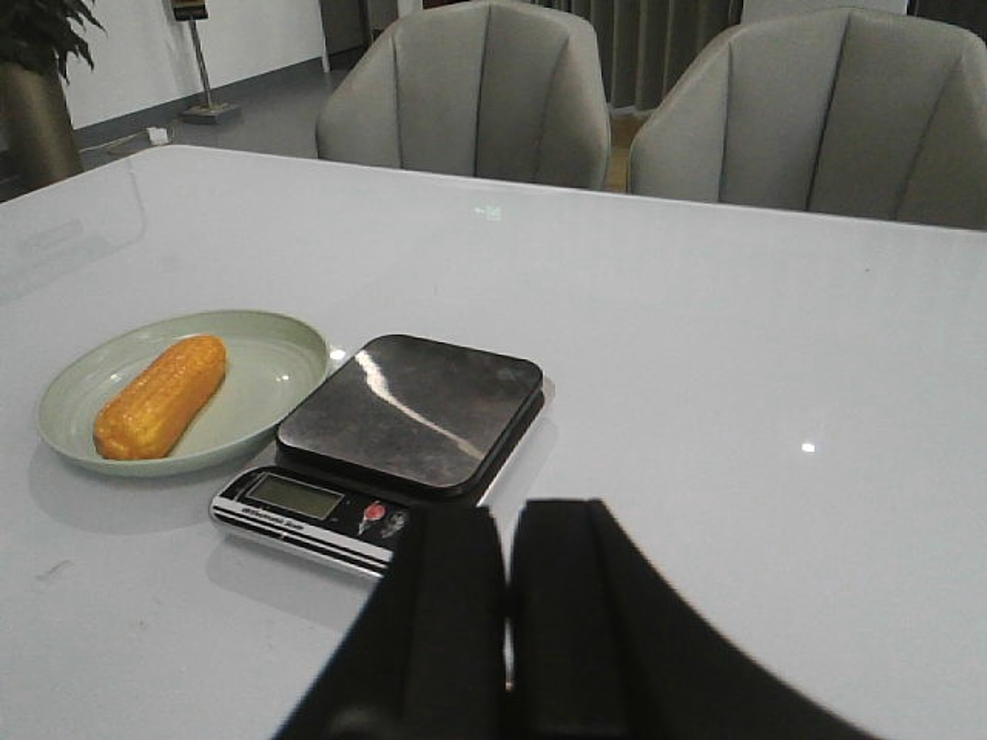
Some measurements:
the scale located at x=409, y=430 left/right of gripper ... Left.
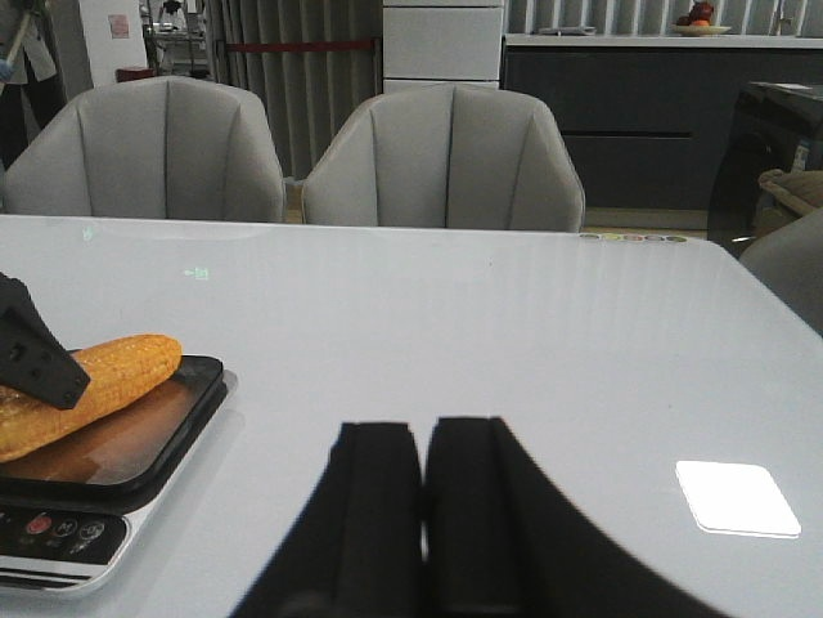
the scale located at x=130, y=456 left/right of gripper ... Left.
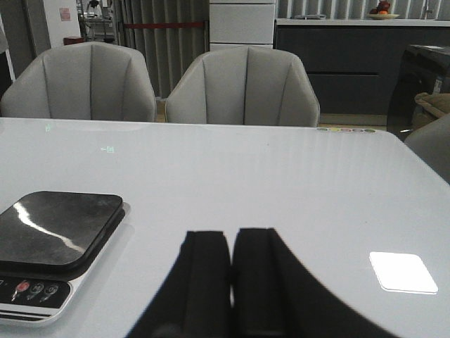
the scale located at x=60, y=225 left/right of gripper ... Left.
